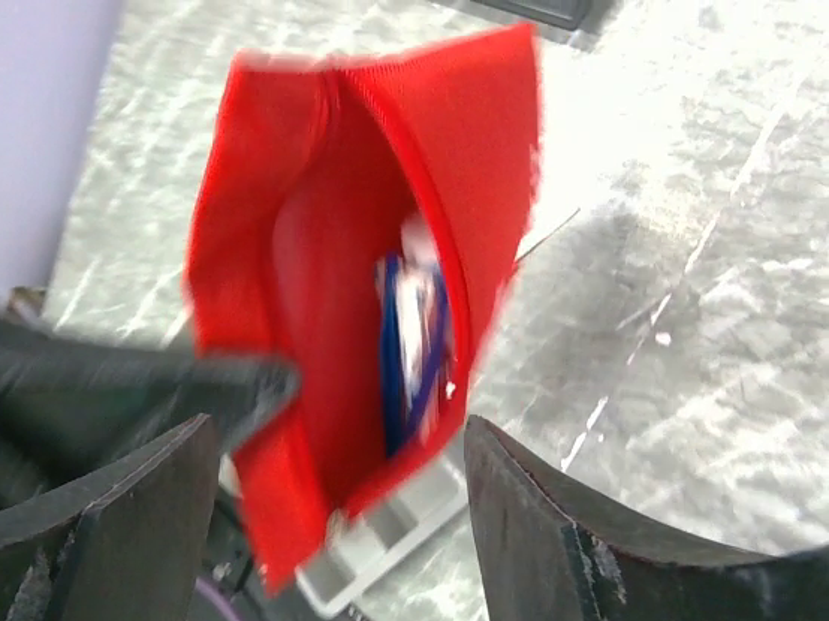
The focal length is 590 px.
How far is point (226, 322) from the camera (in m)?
0.19
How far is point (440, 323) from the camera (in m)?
0.20
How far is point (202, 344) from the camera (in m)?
0.19
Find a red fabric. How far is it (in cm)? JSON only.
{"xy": [331, 150], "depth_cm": 16.7}
